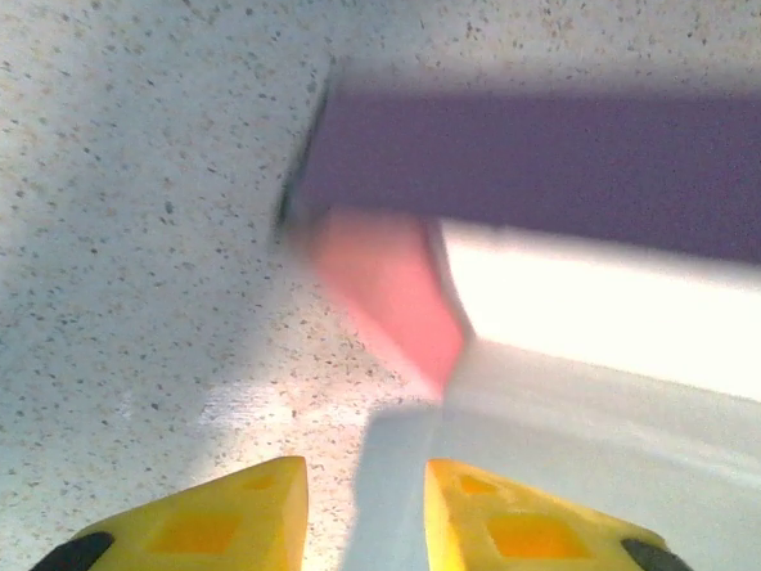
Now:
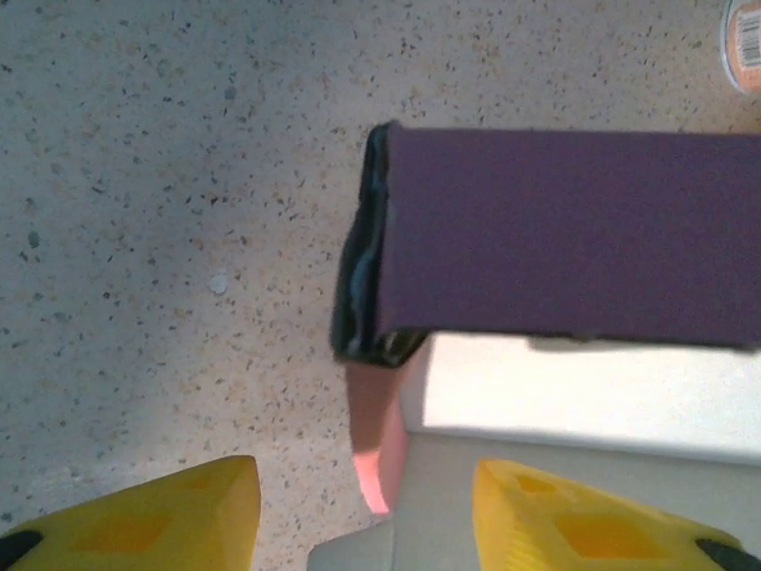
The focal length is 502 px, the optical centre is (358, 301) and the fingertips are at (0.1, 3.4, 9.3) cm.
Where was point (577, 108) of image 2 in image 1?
[667, 73]
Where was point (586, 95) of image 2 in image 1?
[678, 58]
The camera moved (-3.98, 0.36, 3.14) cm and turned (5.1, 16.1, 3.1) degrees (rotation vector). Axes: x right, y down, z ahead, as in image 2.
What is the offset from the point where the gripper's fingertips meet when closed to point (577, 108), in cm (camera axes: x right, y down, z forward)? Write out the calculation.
Match in image 1: (667, 73)
Lens distortion: small
Corrected for the turn = (667, 73) rotated by (-5.1, -16.1, -3.1) degrees = (481, 137)
Disparity in x = 481 − 577 = -96 px
Pixels from centre = 481 − 358 = 123 px
Depth = (focal length × move right − pixels from centre × move ahead) ÷ disparity = (502 × (-3.98) − 123 × 3.14) ÷ (-96) = (-1997.96 − 386.22) ÷ (-96) = -2384.18 ÷ (-96) = 24.8 cm
Right of the camera ≈ 11.0 cm
Down from the camera ≈ -9.7 cm
From the fingertips = (right, down, depth) − fingertips = (11.0, -9.7, 24.8) − (0.1, 3.4, 9.3) = (10.9, -13.1, 15.5) cm
Would closing now pinch that exact spot? no
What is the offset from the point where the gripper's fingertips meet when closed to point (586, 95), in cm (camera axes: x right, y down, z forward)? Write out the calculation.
Match in image 1: (678, 58)
Lens distortion: small
Corrected for the turn = (678, 58) rotated by (-5.1, -16.1, -3.1) degrees = (489, 125)
Disparity in x = 489 − 586 = -97 px
Pixels from centre = 489 − 358 = 131 px
Depth = (focal length × move right − pixels from centre × move ahead) ÷ disparity = (502 × (-3.98) − 131 × 3.14) ÷ (-97) = (-1997.96 − 411.34) ÷ (-97) = -2409.3 ÷ (-97) = 24.8 cm
Right of the camera ≈ 11.4 cm
Down from the camera ≈ -10.3 cm
From the fingertips = (right, down, depth) − fingertips = (11.4, -10.3, 24.8) − (0.1, 3.4, 9.3) = (11.3, -13.7, 15.5) cm
Would closing now pinch that exact spot? no
